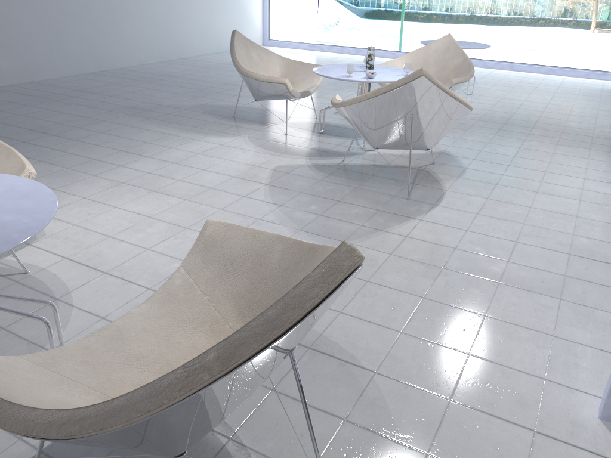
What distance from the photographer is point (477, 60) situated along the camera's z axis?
27.4 ft

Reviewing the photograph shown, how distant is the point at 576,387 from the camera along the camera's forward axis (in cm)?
173

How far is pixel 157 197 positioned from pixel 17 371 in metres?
2.01

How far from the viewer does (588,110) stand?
570 cm

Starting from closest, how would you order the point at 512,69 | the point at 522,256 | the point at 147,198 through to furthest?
the point at 522,256, the point at 147,198, the point at 512,69

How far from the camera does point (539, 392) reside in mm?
1703

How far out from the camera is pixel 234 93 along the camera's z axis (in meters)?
5.88

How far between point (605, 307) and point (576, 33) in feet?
27.6

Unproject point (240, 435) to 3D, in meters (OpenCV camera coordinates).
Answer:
(-0.19, 0.59, 1.50)

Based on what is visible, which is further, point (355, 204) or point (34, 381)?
point (355, 204)

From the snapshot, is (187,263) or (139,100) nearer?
(187,263)

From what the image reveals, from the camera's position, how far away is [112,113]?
4.85m

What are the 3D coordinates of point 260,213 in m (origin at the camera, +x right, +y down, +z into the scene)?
(-0.25, -0.08, 2.91)

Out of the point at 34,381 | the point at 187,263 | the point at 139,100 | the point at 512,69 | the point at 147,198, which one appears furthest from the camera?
the point at 512,69

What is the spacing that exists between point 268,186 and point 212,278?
1.75 metres

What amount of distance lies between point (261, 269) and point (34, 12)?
19.2 ft

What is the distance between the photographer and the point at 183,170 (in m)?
3.52

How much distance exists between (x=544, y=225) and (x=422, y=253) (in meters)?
0.83

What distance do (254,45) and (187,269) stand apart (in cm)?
358

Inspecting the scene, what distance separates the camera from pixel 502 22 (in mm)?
9435

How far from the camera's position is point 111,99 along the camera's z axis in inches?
211

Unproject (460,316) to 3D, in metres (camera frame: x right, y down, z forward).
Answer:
(0.61, 0.34, 2.07)

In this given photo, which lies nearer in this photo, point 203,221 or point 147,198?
point 203,221
